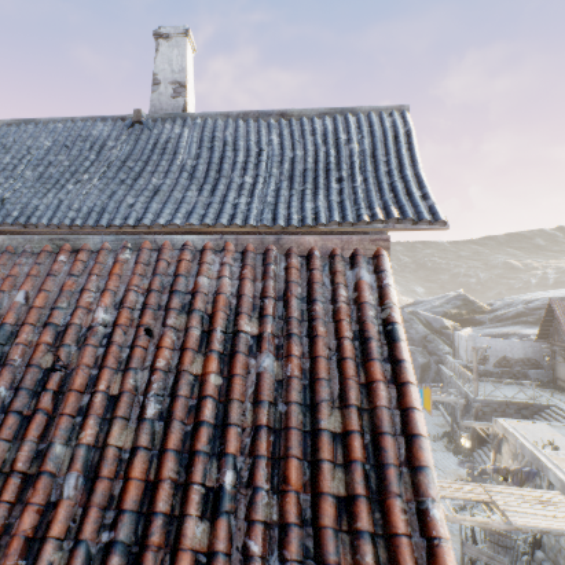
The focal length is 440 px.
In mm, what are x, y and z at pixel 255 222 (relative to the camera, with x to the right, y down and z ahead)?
(-500, -1058, 7455)

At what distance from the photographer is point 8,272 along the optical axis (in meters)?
4.21

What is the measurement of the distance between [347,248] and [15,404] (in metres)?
3.23

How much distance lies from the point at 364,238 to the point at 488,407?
2725 centimetres

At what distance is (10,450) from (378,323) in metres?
3.07

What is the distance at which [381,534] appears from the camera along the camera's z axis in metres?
2.89

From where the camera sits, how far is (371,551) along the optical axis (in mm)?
2788

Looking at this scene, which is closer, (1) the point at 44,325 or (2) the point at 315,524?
(2) the point at 315,524

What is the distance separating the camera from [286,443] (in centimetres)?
319

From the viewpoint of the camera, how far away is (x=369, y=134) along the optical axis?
9.40 m

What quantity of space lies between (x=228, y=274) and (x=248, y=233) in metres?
3.73

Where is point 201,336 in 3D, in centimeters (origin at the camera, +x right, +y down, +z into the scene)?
(-72, 45, 377)

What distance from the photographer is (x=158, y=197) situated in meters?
8.02

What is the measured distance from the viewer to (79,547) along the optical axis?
2.70 meters

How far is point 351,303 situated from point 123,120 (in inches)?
332

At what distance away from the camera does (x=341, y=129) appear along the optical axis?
949 cm

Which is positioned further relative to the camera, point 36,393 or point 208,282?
point 208,282

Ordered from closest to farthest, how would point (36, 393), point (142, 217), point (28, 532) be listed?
point (28, 532) < point (36, 393) < point (142, 217)

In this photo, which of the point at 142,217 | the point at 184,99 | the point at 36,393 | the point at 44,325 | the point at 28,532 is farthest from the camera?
the point at 184,99

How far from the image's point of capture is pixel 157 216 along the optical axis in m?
7.55

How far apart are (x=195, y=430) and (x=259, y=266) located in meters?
1.71

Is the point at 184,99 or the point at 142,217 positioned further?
the point at 184,99

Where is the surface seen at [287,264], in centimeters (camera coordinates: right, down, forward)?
(3, -19, 431)
